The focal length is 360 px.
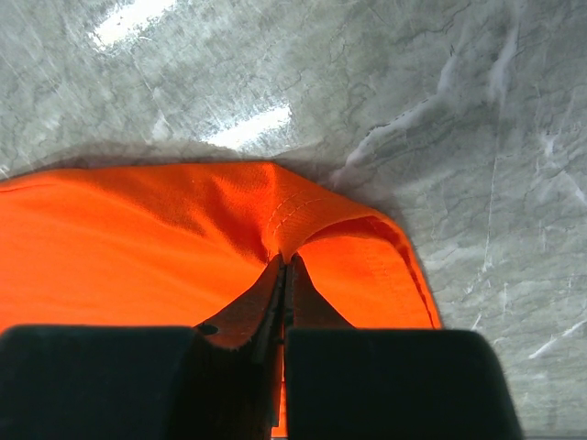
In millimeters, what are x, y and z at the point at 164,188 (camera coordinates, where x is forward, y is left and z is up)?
(157, 59, 13)

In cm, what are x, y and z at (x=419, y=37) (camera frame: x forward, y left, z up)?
(10.6, -3.5, 5.4)

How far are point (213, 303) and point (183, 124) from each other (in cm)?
12.6

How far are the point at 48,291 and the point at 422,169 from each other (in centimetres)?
25.9

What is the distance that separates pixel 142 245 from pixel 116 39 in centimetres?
10.5

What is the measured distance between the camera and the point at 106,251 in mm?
203

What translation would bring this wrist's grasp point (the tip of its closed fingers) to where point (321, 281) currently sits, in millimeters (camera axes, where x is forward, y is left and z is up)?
(37, -16, -14)

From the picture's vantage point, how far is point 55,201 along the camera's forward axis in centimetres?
17.6

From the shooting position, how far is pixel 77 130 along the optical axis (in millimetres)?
149

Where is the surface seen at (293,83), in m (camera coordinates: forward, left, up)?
(0.122, 0.003, 0.045)

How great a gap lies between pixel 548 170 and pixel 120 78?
0.522 ft

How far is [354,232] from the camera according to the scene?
0.155 metres

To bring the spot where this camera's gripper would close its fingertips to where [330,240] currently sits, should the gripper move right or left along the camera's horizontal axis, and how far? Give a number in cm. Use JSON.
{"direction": "right", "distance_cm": 1.9}

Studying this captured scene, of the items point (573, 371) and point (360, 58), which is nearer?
point (360, 58)

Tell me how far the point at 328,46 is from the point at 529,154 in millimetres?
80

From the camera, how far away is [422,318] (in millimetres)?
201

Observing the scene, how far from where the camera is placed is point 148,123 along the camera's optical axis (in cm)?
14.2

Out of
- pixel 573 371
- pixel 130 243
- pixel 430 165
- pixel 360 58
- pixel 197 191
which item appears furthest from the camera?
pixel 573 371

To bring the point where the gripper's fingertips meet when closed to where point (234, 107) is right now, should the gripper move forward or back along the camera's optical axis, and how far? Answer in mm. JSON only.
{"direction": "back", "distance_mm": 18}

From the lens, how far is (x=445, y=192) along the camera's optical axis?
0.143 m

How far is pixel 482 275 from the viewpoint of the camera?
6.81 inches

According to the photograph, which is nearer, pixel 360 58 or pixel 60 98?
pixel 360 58

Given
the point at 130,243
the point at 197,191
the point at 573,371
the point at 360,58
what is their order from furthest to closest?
the point at 573,371 → the point at 130,243 → the point at 197,191 → the point at 360,58

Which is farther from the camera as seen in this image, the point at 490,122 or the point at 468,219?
the point at 468,219

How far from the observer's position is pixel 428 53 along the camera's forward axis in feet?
0.358

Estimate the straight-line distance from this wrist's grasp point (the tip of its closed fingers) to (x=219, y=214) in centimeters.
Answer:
4.0

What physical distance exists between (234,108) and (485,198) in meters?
0.103
